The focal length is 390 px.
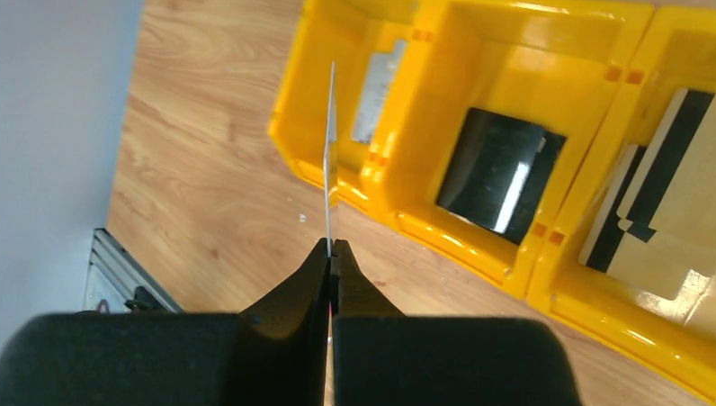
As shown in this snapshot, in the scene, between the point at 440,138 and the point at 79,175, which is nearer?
the point at 440,138

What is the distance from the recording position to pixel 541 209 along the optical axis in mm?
215

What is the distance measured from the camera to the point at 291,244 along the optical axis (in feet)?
1.435

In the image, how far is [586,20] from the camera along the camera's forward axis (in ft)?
0.683

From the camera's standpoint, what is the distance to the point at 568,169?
0.679 feet

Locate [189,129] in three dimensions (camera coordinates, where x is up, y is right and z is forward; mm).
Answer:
(109, -248, 561)

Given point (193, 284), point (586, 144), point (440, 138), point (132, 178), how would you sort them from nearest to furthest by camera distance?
point (586, 144)
point (440, 138)
point (193, 284)
point (132, 178)

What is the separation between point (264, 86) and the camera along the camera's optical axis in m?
0.465

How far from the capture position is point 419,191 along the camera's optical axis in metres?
0.317

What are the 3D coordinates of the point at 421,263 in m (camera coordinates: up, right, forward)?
(-0.053, 0.056, 0.344)

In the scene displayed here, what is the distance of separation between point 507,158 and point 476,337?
0.934 feet

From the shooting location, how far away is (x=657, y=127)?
9.45 inches

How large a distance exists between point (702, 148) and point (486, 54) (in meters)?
0.150

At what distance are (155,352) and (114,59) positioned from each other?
80.9cm

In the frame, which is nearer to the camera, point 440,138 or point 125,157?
point 440,138

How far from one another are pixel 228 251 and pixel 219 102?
7.93 inches

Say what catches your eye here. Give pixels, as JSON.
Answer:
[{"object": "grey card", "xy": [377, 93]}]

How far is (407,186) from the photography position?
30.2 cm
